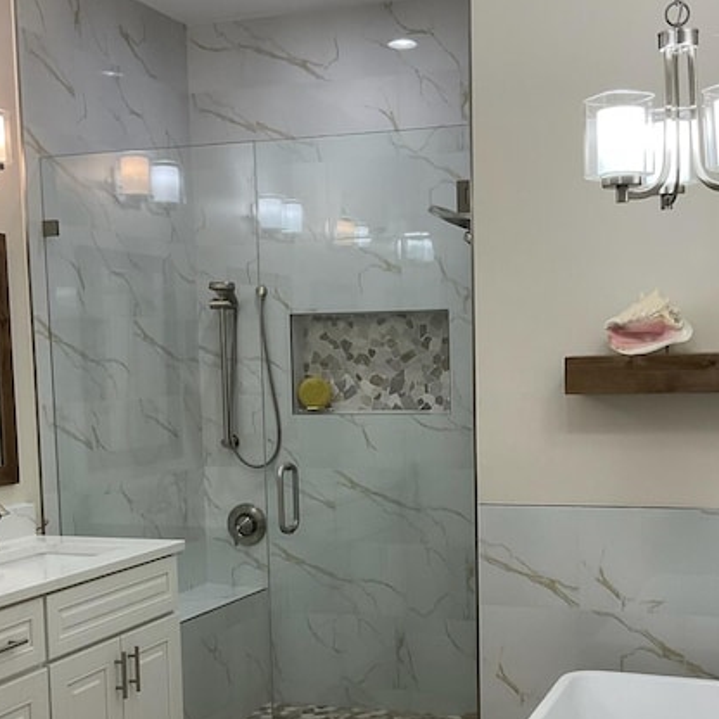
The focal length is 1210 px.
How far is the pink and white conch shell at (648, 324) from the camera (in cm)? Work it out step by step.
Edge pixels: (612, 352), (678, 309)
Actual span: about 22.0 cm
Apparent span = sqrt((678 - 612)^2 + (352 - 309)^2) = 79 px
Distance = focal length * actual span / apparent span = 1210 * 22.0 / 79 = 337.0 cm
